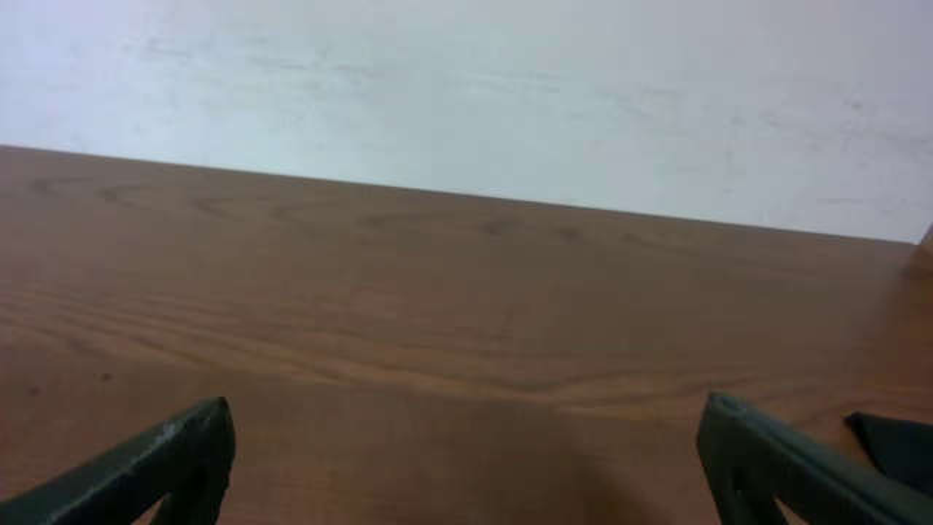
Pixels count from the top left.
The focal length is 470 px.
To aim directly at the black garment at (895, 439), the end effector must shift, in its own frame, down.
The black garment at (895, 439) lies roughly 368 millimetres from the fingertips.
